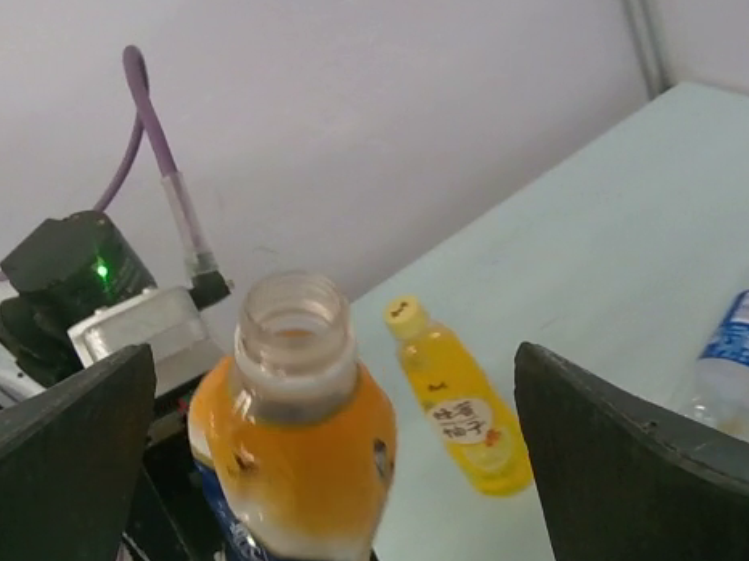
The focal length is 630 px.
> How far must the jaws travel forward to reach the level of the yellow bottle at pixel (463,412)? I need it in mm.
150 millimetres
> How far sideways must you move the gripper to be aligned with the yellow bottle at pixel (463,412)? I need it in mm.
99 millimetres to the right
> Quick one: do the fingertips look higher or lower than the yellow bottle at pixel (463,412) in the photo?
higher
